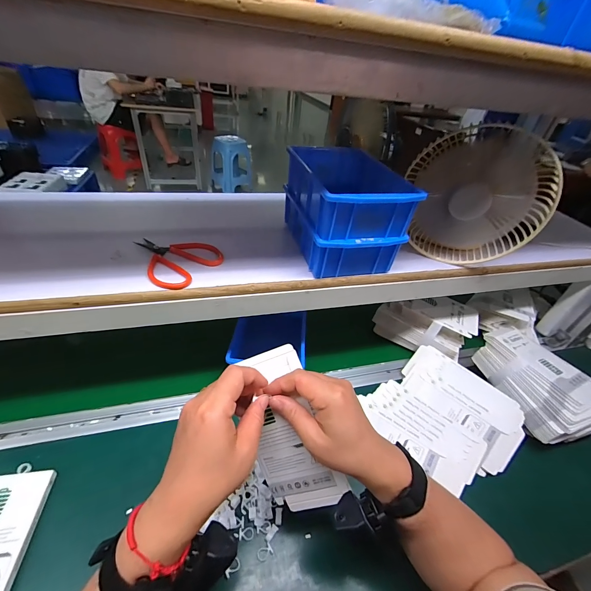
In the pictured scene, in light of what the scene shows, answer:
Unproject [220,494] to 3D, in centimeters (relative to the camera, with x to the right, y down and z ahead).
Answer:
(-5.8, 15.2, 22.6)

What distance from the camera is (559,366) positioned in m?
0.518

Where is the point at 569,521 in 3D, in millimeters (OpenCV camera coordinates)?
(894, 739, 965)

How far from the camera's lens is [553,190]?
1.259 feet

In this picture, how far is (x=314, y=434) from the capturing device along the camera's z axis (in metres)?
0.273

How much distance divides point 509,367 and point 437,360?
0.387ft

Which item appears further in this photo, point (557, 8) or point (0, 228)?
point (0, 228)

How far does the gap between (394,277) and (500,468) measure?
1.107 ft

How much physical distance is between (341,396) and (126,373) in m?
0.764

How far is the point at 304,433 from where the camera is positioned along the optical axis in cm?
27.6

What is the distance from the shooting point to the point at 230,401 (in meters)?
0.245

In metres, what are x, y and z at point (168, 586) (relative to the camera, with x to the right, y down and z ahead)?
(-0.094, 0.216, 0.219)

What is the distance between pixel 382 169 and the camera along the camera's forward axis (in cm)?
42.7

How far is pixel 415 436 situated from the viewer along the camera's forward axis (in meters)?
0.471

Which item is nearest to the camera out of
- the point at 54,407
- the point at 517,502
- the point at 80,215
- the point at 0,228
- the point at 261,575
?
the point at 261,575

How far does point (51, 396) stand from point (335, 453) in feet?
2.497

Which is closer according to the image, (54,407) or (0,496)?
(0,496)

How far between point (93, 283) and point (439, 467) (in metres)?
0.729

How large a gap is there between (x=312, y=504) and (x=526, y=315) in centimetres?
58.5

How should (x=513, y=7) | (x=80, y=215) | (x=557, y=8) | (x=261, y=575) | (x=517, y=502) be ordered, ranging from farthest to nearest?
(x=517, y=502) → (x=80, y=215) → (x=557, y=8) → (x=261, y=575) → (x=513, y=7)

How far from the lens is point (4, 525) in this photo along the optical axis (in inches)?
13.42

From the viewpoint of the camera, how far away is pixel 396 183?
1.327ft

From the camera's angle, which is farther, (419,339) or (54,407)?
(54,407)
